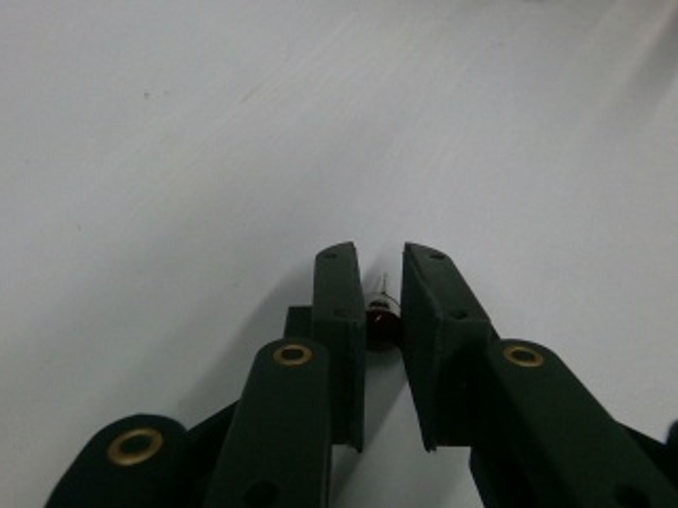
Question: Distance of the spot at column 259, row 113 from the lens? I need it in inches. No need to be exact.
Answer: ~6 inches.

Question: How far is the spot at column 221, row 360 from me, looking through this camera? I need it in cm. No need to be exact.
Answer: ~11 centimetres.

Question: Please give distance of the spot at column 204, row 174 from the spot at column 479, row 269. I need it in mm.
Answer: ~80 millimetres.

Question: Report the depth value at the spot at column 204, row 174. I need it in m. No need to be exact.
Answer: ~0.13 metres.

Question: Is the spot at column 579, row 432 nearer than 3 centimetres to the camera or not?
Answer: No.

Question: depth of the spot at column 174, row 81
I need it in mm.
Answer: ~146 millimetres.

